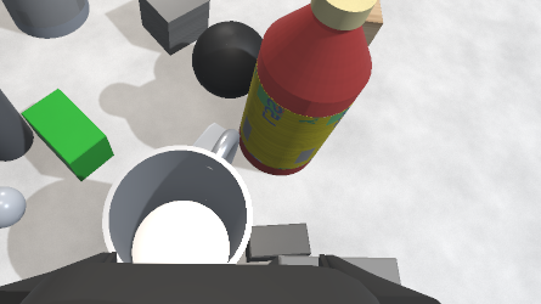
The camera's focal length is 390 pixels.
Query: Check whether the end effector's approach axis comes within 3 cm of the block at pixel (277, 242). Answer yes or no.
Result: no
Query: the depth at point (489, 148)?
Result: ~36.1 cm
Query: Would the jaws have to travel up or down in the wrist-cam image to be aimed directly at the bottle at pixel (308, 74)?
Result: up
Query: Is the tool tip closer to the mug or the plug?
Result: the mug
